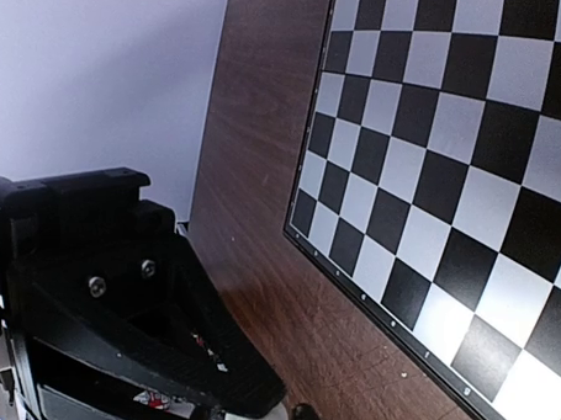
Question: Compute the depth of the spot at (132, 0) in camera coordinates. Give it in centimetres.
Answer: 56 cm

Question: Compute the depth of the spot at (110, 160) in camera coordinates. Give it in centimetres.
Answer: 63 cm

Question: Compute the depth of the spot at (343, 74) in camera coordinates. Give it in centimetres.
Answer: 29 cm

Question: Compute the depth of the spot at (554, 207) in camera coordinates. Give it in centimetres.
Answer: 15 cm

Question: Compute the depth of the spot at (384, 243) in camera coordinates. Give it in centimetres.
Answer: 24 cm

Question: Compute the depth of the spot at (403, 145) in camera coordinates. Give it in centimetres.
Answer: 23 cm

